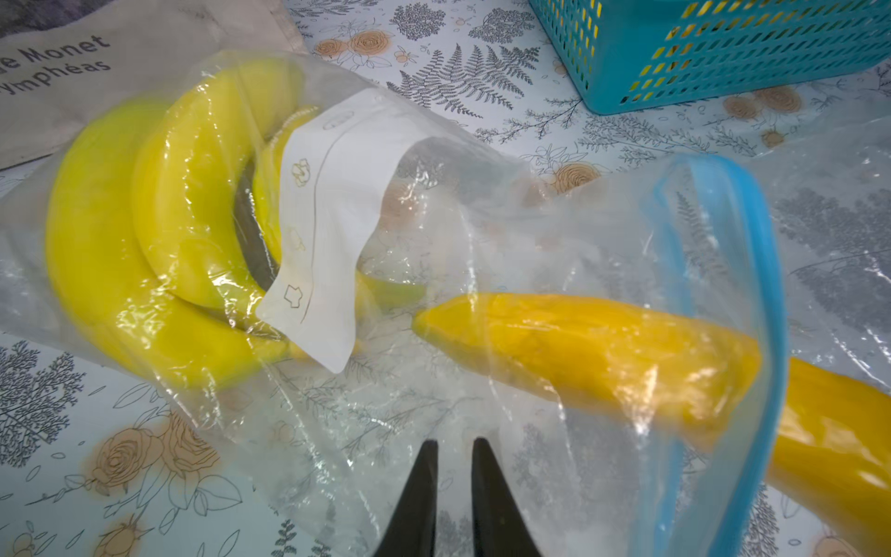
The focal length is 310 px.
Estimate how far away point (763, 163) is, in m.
0.251
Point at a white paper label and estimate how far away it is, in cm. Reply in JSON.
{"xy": [326, 159], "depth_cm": 13.8}
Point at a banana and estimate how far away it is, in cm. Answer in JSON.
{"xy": [236, 107], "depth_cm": 16.0}
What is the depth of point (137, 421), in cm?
17.6
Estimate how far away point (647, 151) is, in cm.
25.7
